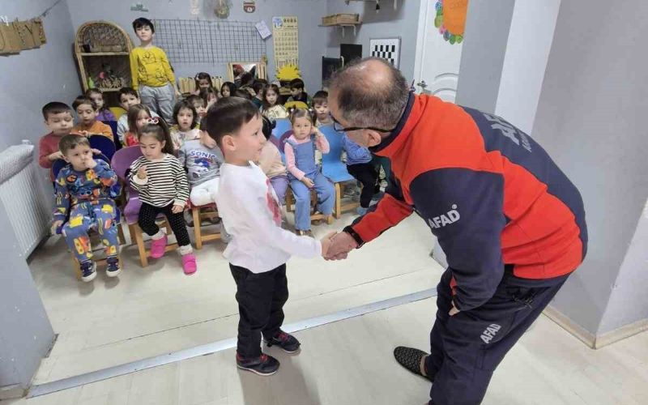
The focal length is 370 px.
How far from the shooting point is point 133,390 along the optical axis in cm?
165

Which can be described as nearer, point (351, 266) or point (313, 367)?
point (313, 367)

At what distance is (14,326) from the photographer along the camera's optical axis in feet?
5.19

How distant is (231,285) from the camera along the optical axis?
238cm

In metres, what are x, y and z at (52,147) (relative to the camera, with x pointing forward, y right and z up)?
(2.74, -1.99, 0.40)

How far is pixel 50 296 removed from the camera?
2299mm

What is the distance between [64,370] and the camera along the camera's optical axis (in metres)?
1.75

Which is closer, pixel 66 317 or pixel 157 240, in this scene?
pixel 66 317

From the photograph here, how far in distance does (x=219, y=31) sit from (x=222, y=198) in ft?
15.9

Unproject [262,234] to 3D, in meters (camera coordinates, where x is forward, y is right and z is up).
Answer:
(1.38, -0.23, -0.12)

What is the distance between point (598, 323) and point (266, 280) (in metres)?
1.63

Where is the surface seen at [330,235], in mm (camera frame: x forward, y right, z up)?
(1541, 25, -135)

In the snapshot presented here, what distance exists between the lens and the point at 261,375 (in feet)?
5.60

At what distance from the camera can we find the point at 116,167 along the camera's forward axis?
8.74ft

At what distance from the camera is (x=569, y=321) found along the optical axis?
1.97m

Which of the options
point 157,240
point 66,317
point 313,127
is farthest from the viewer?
point 313,127

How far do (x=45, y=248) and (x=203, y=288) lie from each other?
4.70 feet

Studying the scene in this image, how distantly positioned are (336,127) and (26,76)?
3326 millimetres

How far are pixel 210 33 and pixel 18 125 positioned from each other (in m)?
3.22

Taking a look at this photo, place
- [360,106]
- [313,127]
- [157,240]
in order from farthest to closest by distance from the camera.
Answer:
[313,127] > [157,240] > [360,106]

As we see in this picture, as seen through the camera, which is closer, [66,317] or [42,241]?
[66,317]

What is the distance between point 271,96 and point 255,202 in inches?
120

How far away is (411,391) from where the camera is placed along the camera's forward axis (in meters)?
1.63
